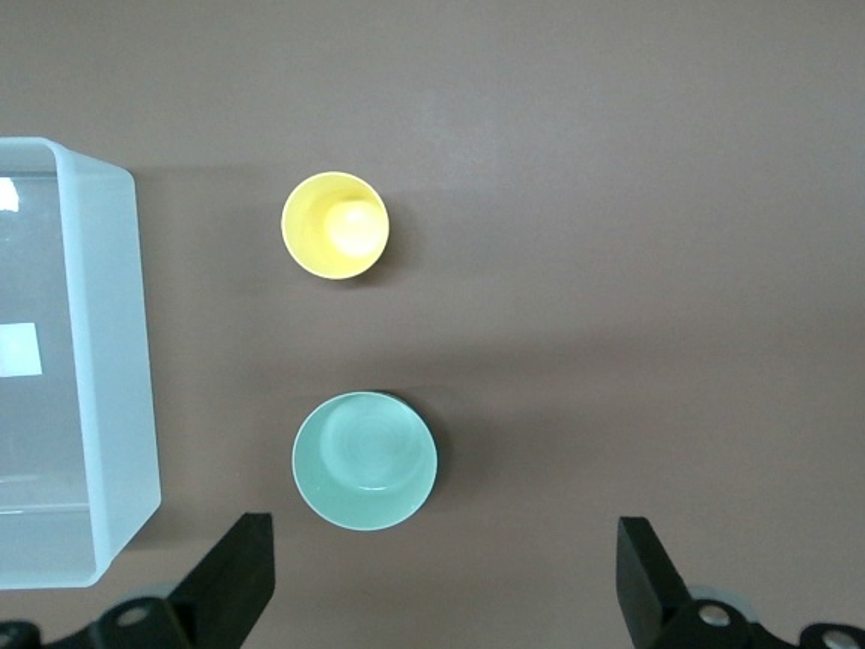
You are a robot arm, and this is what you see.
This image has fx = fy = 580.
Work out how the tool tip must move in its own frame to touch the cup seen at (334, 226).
Using the gripper's own axes, the move from the fingertips to the cup seen at (334, 226) is 11.7 centimeters left, 10.0 centimeters up and 33.2 centimeters forward.
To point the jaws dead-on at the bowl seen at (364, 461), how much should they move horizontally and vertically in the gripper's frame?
The gripper should go 9.8 centimeters left and 10.8 centimeters down.
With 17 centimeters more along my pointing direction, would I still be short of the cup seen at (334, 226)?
Yes
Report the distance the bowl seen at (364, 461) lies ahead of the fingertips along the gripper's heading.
I'd say 34.5 centimeters.
